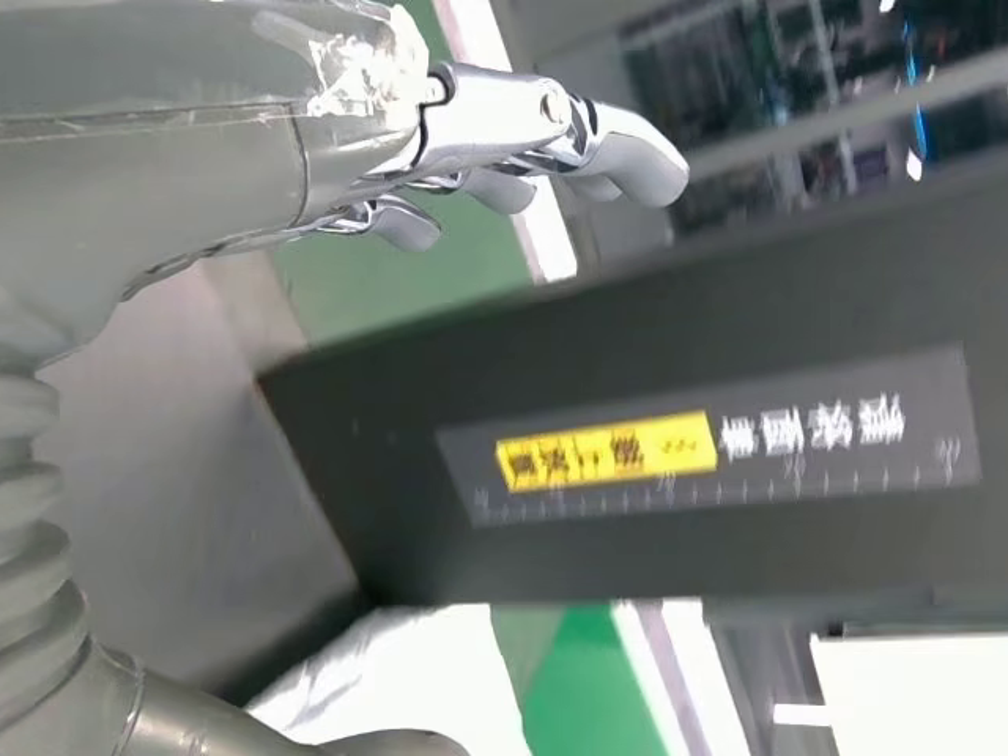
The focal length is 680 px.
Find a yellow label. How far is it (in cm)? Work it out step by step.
Location: (649, 448)
Endpoints: (500, 463), (712, 440)
Size in the image = sqrt((712 - 500)**2 + (463 - 440)**2) = 213 px
True size ~ 9.3 cm
Depth = focal length * true size / size in the image = 680 * 9.3 / 213 = 29.7 cm
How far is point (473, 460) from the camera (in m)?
0.31
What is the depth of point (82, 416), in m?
0.27
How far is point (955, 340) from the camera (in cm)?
21.3
